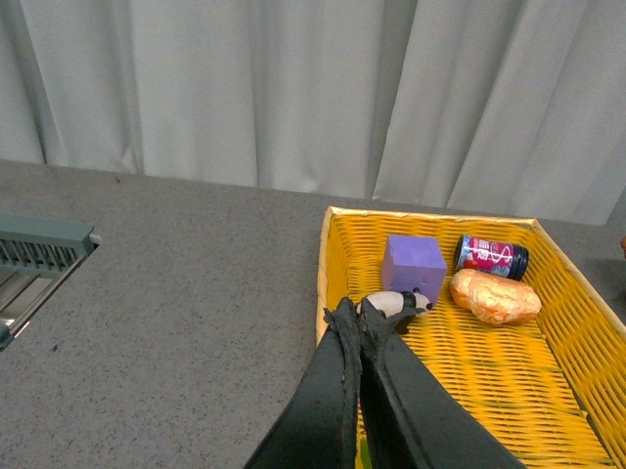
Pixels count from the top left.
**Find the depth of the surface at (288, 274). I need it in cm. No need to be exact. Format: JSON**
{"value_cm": 50}

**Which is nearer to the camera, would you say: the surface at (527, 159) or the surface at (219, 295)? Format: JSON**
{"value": "surface at (219, 295)"}

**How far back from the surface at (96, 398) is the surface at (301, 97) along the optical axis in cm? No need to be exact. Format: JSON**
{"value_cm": 23}

